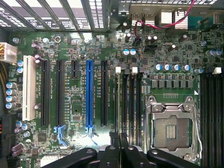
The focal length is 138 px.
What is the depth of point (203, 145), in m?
0.196
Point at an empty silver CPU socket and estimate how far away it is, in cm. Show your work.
Location: (171, 131)
Endpoints: (145, 128), (198, 129)
Apparent span = √((198 - 145)² + (129 - 128)²) = 53 px
Physical span ≈ 7.5 cm
Distance = focal length · physical span / apparent span = 138 · 7.5 / 53 = 19.5 cm
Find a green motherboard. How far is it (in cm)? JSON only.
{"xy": [75, 112], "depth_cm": 19.4}
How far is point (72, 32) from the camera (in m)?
0.197
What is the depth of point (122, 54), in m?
0.198
